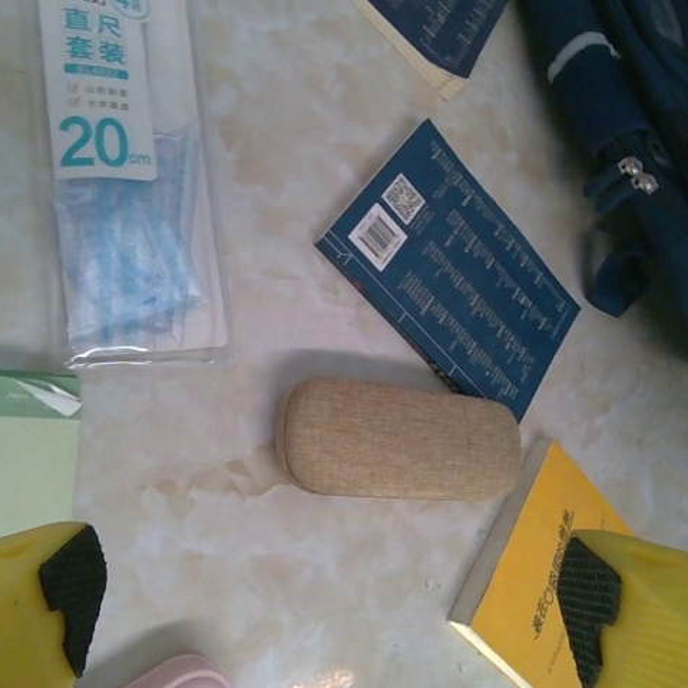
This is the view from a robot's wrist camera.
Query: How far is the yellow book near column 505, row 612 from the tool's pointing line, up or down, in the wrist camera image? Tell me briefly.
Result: 22 centimeters down relative to the gripper axis.
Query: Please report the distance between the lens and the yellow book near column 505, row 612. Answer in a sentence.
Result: The camera is 34 centimeters from the yellow book near column 505, row 612.
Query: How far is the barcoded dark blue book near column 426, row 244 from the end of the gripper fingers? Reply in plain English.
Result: About 29 centimeters from the barcoded dark blue book near column 426, row 244.
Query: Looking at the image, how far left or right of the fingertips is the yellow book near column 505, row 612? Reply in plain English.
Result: Roughly 11 centimeters right for the yellow book near column 505, row 612.
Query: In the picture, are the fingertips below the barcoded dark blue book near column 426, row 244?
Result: Yes.
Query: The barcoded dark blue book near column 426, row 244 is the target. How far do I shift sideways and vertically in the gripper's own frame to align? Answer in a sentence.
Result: The in-plane displacement from the gripper axis to the barcoded dark blue book near column 426, row 244 amounts to 6 centimeters right and 3 centimeters down.
